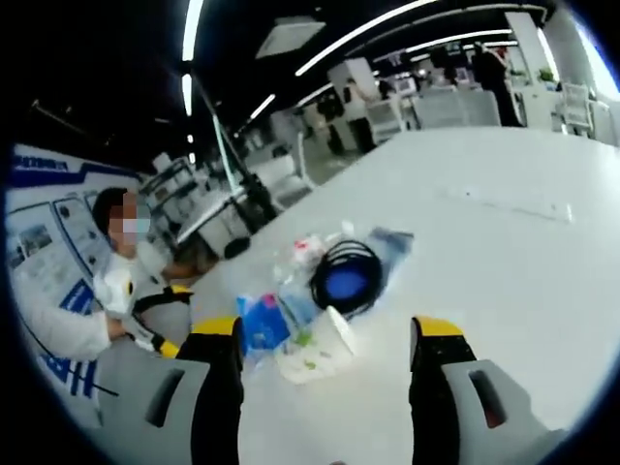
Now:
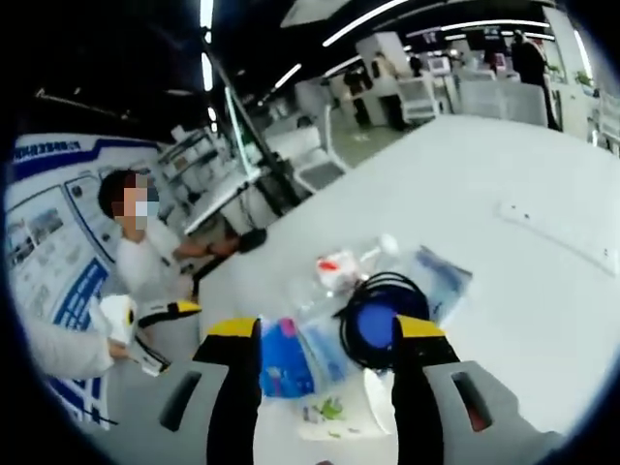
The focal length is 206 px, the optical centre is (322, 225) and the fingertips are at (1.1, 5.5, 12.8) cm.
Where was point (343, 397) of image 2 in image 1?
[314, 326]
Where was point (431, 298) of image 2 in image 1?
[382, 259]
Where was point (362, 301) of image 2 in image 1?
[327, 267]
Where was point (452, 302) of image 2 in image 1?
[399, 260]
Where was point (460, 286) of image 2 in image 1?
[405, 247]
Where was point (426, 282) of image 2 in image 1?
[379, 250]
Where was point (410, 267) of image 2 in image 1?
[365, 240]
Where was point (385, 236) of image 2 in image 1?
[344, 222]
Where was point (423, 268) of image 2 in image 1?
[377, 241]
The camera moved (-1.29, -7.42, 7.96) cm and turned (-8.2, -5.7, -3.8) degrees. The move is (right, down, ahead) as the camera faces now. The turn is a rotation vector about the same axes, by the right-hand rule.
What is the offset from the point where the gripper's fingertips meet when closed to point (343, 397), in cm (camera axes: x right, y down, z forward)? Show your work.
Same point in image 1: (314, 326)
Lens distortion: too large to triangulate
Estimated depth ≈ 13.3 cm
Right of the camera ≈ 1.9 cm
Down from the camera ≈ 15.1 cm
From the fingertips = (right, down, depth) - fingertips = (1.9, 15.1, 13.3) - (1.1, 5.5, 12.8) = (0.8, 9.6, 0.5) cm
Is that point where the fingertips would close? no
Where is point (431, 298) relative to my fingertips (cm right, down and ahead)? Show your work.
Same point in image 1: (382, 259)
Lens distortion: too large to triangulate
Estimated depth ≈ 21.4 cm
Right of the camera ≈ 13.3 cm
Down from the camera ≈ 8.9 cm
From the fingertips = (right, down, depth) - fingertips = (13.3, 8.9, 21.4) - (1.1, 5.5, 12.8) = (12.2, 3.4, 8.6) cm
Is that point where the fingertips would close? no
